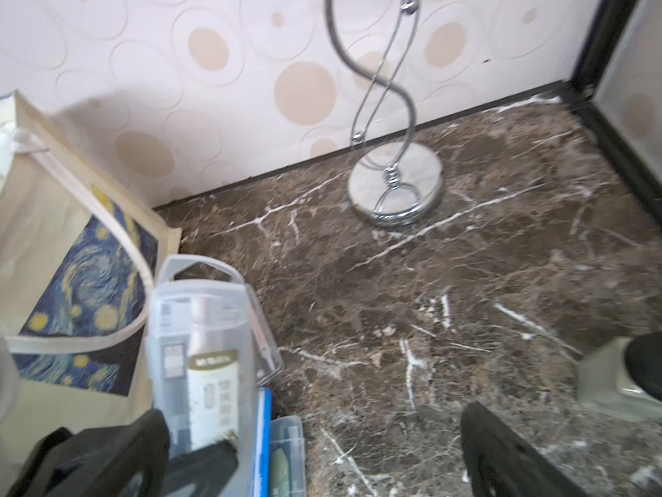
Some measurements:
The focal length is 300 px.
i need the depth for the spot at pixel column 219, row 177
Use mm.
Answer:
Seen from the camera, the spot at pixel column 219, row 177 lies at a depth of 624 mm.
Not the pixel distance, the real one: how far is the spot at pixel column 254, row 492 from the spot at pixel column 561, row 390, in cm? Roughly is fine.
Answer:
The segment joining the spot at pixel column 254, row 492 and the spot at pixel column 561, row 390 has a length of 31 cm.
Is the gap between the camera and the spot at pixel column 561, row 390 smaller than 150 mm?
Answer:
no
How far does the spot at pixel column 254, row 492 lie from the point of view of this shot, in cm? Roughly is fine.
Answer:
The distance between the lens and the spot at pixel column 254, row 492 is 29 cm.
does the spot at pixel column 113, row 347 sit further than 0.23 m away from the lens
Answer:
yes
